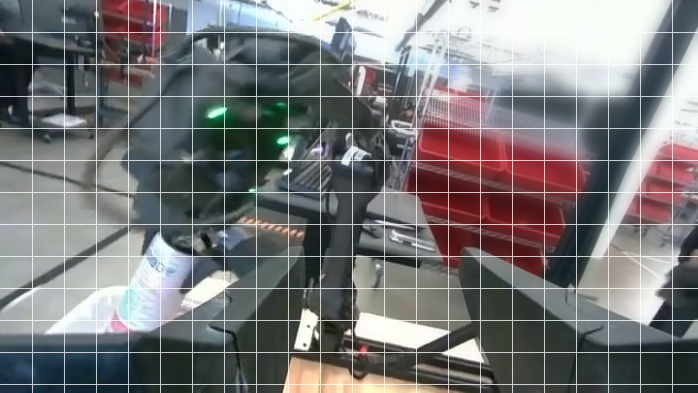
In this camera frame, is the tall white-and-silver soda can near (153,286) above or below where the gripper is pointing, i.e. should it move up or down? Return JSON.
{"result": "down"}
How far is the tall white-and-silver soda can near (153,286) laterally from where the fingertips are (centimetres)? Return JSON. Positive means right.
{"right_cm": -21.0}
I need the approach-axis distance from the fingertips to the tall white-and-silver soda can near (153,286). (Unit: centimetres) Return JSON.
{"result_cm": 20.3}
